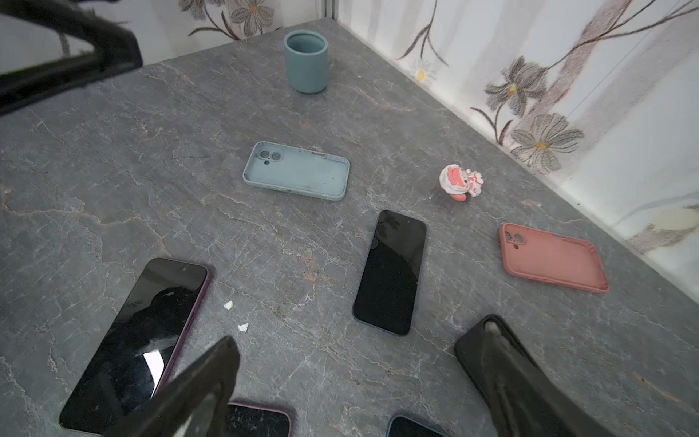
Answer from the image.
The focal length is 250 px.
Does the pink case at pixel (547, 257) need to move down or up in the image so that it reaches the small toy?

up

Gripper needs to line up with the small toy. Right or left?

right

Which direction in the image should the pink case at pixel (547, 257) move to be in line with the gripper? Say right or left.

left

